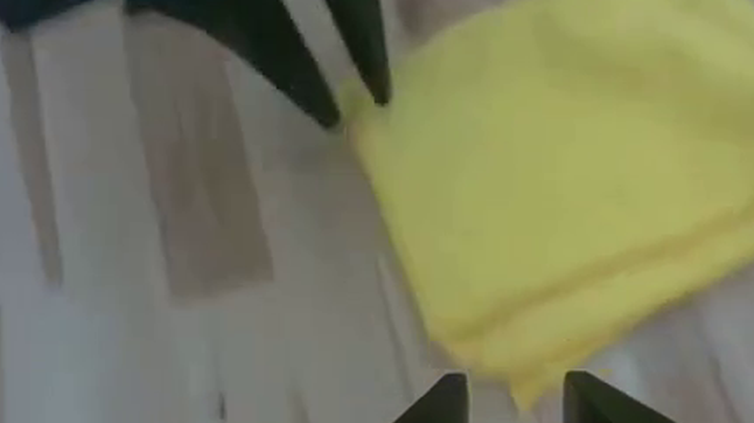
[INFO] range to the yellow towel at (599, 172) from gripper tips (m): 0.17
